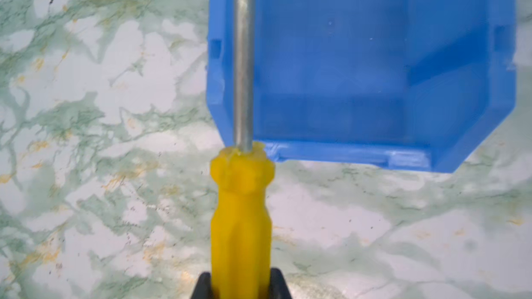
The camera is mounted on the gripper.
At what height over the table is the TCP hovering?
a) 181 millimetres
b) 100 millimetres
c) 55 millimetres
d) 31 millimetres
a)
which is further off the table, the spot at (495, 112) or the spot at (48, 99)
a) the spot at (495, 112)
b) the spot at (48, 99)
a)
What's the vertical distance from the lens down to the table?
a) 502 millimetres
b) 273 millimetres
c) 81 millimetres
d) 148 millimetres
b)
